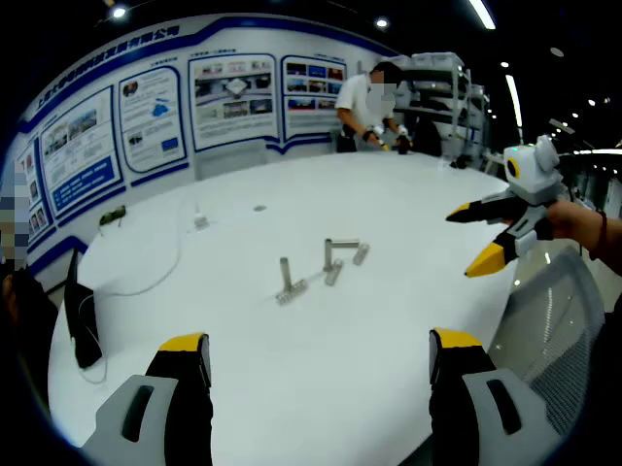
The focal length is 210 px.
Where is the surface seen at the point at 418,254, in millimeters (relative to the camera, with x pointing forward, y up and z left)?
(368, -33, -200)

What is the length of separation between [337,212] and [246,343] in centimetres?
39.7

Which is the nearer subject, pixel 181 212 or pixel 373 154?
pixel 181 212

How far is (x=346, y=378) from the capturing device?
18.6 cm

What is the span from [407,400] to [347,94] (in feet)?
5.454

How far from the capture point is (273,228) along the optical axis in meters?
0.469

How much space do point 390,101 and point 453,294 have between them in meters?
1.661

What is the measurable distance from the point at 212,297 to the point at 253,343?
0.371 feet

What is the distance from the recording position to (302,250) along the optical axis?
39.2 centimetres

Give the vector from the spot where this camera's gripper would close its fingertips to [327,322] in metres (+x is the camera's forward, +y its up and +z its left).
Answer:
(0.138, -0.052, -0.011)

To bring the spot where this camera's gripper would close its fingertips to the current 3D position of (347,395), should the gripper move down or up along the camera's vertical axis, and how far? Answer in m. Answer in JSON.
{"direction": "down", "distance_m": 0.106}

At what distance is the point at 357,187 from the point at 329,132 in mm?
2183

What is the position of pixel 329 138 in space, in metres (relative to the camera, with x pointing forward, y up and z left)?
(2.544, 1.346, -0.187)

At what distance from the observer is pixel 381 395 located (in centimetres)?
16.2

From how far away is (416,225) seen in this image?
18.32 inches

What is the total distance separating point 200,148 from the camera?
173.0 centimetres

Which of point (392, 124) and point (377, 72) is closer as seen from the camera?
point (377, 72)

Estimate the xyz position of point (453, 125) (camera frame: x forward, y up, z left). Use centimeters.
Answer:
(154.8, 116.7, -142.2)

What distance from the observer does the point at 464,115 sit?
2.058m

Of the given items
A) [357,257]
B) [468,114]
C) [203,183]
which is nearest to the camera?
[357,257]

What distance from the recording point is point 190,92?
1356 mm

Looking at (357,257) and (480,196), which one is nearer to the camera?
(357,257)

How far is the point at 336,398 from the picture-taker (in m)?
0.165

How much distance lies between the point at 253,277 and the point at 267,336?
12.1 cm

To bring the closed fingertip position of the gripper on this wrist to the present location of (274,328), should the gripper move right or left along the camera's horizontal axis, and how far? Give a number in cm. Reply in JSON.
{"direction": "left", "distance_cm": 5.7}

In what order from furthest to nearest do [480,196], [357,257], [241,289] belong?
[480,196]
[357,257]
[241,289]

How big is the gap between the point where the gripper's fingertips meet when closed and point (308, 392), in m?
0.119
